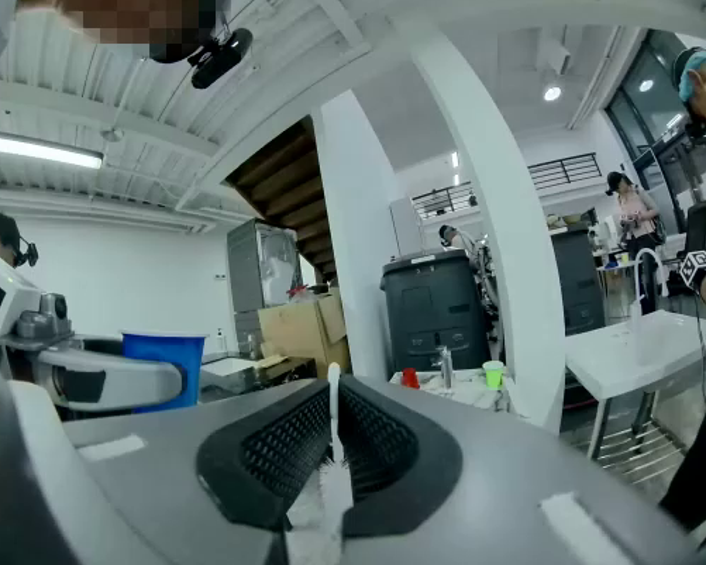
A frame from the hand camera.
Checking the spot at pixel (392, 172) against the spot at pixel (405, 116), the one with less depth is the spot at pixel (392, 172).
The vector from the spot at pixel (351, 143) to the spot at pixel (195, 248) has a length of eight feet.
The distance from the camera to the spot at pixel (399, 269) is four feet.
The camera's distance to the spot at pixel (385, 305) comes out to five feet.
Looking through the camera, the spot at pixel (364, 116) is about seven feet away.
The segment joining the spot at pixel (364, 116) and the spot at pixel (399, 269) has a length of seven feet.
